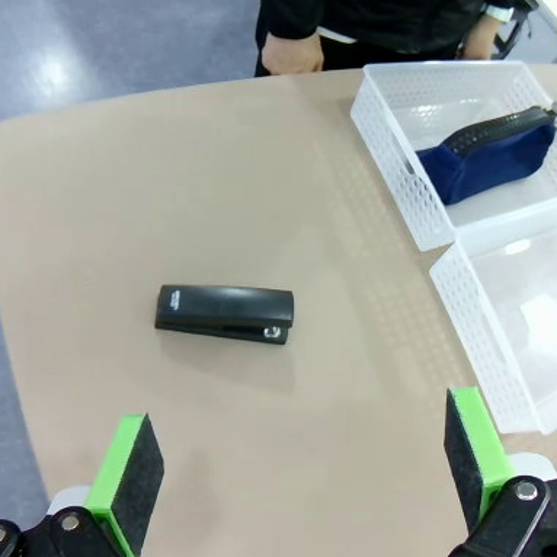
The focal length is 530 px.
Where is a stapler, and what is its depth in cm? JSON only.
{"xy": [224, 313], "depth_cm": 42.7}
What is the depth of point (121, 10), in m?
1.820
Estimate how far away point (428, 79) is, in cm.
60.4
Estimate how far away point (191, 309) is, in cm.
42.9
